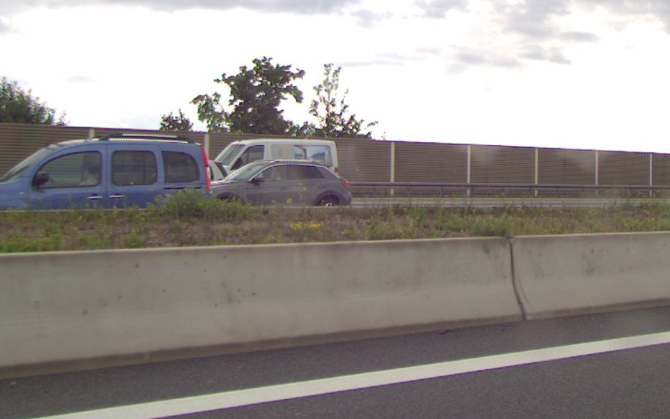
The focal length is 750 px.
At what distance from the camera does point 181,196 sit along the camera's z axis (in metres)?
10.1

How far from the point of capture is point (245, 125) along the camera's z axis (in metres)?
39.2

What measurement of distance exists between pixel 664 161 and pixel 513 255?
46283 millimetres

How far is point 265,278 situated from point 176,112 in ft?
142

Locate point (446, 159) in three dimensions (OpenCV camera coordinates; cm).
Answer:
(615, -266, 4090)

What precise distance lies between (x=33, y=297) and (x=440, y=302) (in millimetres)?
3547

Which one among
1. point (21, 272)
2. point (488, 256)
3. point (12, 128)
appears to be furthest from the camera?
point (12, 128)

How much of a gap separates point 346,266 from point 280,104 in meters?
34.7

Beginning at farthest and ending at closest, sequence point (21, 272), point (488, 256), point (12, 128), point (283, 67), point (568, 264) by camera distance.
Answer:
point (283, 67) → point (12, 128) → point (568, 264) → point (488, 256) → point (21, 272)

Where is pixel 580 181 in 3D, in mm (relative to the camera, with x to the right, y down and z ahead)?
(14183, -1546, 42728)

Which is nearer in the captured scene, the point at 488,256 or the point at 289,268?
the point at 289,268

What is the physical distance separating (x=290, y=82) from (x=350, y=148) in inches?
603

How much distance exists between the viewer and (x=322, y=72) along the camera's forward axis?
1750 inches

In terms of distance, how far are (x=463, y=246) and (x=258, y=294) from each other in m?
2.21

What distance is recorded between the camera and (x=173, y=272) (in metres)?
6.03

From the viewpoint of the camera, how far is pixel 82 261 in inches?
227

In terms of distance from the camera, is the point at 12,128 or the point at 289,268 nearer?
the point at 289,268

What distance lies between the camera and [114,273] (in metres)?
5.85

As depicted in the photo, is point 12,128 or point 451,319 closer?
point 451,319

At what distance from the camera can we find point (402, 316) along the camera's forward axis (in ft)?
22.6

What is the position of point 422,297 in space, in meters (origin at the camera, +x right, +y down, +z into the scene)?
(0.83, 0.79, 7.09)

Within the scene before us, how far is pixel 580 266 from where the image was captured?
26.9 ft

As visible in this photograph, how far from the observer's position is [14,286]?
5.54 metres
